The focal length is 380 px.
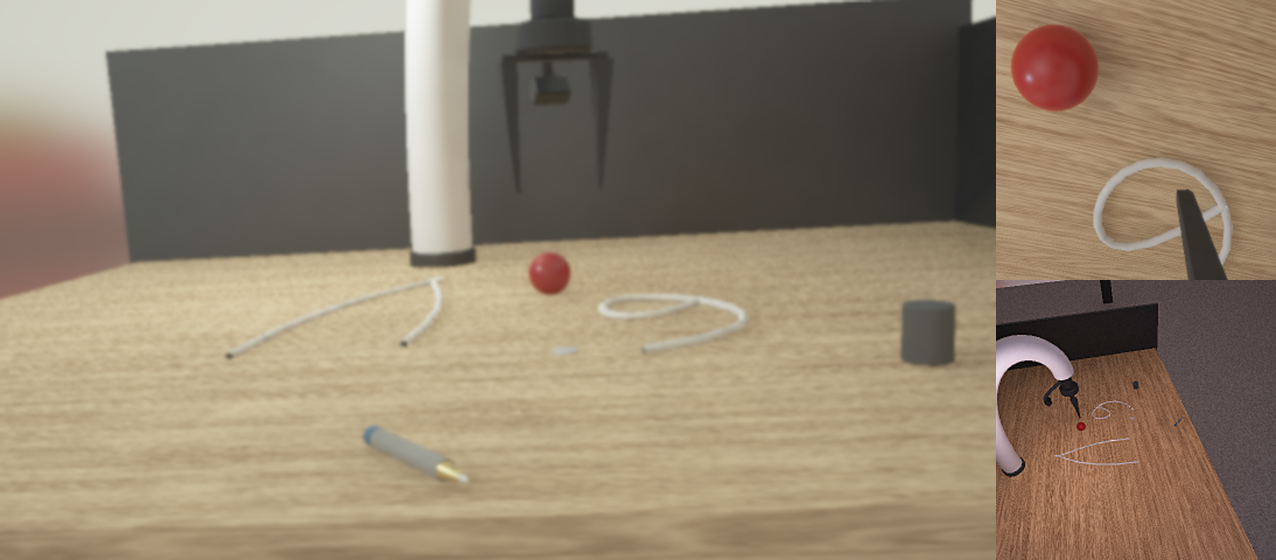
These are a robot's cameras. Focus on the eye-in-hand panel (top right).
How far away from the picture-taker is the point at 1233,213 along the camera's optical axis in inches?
11.18

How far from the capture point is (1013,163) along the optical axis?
0.819 feet

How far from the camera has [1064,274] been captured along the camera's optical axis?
1.060 ft

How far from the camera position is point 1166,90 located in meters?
0.22

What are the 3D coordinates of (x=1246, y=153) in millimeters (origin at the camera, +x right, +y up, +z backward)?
(72, -9, -250)

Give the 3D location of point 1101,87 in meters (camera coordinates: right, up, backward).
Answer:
(-0.020, 0.030, -0.218)

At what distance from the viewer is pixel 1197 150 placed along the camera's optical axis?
0.25 m

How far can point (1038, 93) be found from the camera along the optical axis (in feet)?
0.56

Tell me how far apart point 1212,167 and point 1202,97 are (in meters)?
0.06

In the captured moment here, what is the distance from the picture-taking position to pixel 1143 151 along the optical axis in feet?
0.81

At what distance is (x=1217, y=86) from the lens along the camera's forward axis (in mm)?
220

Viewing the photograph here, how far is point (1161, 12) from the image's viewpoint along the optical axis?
0.631 ft

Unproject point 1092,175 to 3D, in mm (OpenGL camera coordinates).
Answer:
(-30, -24, -258)
